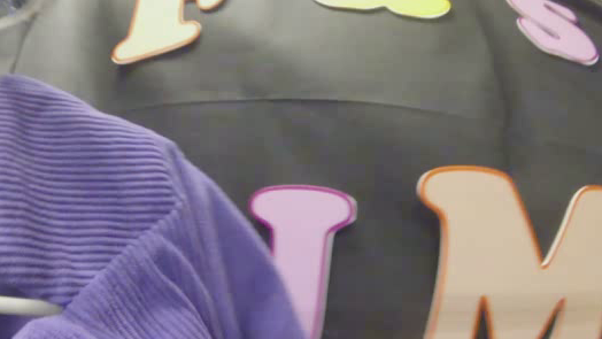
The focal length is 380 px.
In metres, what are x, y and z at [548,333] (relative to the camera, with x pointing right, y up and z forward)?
(0.338, -0.206, 0.357)

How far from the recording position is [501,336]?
359 mm

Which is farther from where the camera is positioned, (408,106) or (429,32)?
(429,32)

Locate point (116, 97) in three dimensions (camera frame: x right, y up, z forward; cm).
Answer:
(-28.2, 14.6, 52.9)

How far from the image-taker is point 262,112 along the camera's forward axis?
0.479 metres

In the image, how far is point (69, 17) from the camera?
592 millimetres

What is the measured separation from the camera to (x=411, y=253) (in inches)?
15.72

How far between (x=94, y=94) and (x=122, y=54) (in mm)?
94

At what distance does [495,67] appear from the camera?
1.615ft

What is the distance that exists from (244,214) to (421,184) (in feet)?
0.695

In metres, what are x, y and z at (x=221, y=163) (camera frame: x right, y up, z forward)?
(-0.100, 0.010, 0.463)

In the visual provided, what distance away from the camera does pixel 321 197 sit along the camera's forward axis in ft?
1.412

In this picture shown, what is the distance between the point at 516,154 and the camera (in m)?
0.430

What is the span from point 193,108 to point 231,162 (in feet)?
0.370

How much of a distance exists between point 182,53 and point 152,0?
0.626 ft

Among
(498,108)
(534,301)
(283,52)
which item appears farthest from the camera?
(283,52)

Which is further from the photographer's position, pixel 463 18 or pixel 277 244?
pixel 463 18

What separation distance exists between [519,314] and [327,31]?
50.3 cm

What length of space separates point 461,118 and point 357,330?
12.86 inches

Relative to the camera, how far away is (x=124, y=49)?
0.554m

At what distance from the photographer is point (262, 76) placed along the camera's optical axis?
50.0 cm

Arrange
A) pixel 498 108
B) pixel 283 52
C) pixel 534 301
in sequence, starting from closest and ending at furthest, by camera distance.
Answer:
pixel 534 301 → pixel 498 108 → pixel 283 52

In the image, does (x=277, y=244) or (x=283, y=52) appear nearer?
(x=277, y=244)
